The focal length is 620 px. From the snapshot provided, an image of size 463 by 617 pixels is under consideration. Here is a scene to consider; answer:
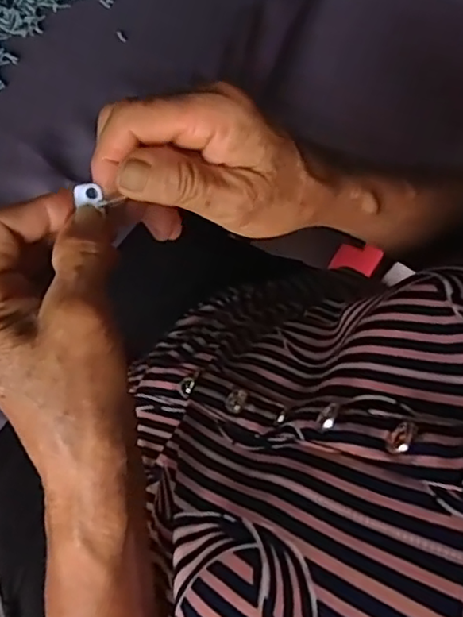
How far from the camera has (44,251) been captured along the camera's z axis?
0.252m

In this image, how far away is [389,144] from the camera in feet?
2.371

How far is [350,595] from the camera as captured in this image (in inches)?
7.76

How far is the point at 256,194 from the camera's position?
0.829 feet

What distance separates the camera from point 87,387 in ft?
0.700

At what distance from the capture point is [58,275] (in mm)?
221

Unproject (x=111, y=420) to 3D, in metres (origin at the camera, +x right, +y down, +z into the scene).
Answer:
(-0.043, 0.038, 0.219)

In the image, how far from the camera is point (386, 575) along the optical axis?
195mm

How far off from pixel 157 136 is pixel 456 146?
544 mm

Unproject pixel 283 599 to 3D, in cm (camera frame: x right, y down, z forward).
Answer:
(1.4, 8.7, 20.7)

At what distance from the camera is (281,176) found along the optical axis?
0.846 ft

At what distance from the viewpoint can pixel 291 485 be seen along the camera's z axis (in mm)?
237

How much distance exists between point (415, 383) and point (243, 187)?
0.097 m

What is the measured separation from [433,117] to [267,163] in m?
0.502

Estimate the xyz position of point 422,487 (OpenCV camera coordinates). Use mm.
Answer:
(56, 52, 205)

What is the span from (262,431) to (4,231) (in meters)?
0.141
